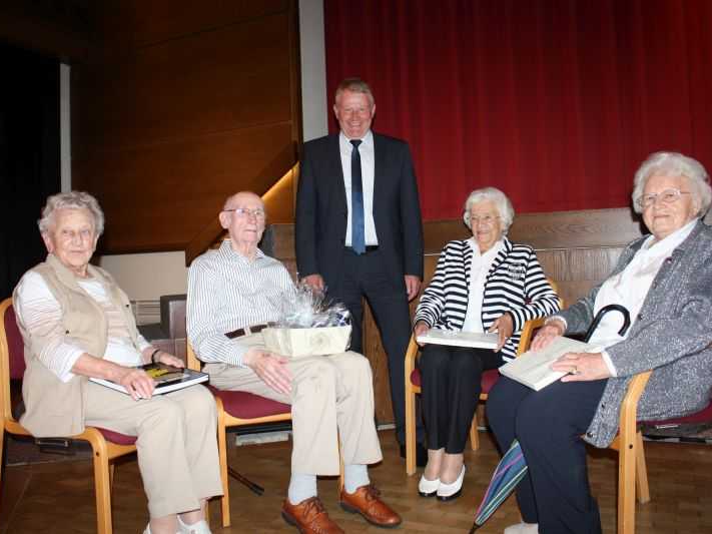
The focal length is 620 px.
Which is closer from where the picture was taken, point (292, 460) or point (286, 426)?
point (292, 460)

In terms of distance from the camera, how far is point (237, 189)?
235 inches

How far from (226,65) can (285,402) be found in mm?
4582

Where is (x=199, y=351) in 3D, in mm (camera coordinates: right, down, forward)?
(-571, 307, 2245)

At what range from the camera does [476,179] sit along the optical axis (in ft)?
17.9

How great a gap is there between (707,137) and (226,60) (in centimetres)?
421

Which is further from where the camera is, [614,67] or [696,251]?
[614,67]

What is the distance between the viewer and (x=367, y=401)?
221 centimetres

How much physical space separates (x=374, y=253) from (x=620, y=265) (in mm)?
1127

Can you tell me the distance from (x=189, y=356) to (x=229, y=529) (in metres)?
0.66

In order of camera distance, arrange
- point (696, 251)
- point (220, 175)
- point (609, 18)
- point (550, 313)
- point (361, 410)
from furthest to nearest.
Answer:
point (220, 175) > point (609, 18) > point (550, 313) > point (361, 410) > point (696, 251)

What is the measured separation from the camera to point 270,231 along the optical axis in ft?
11.5

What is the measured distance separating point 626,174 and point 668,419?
3548 mm

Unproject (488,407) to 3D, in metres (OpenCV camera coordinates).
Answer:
(0.45, 0.48, 2.11)

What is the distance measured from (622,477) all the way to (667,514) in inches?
27.4

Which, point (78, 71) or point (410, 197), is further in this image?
point (78, 71)

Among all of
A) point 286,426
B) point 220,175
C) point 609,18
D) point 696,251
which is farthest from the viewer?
point 220,175

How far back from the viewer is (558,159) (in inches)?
204

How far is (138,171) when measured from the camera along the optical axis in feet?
21.2

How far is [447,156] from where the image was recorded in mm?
5544

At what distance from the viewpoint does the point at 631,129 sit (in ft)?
16.2

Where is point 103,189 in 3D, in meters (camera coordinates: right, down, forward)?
(-2.74, -0.84, 6.64)

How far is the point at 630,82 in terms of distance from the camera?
16.1ft
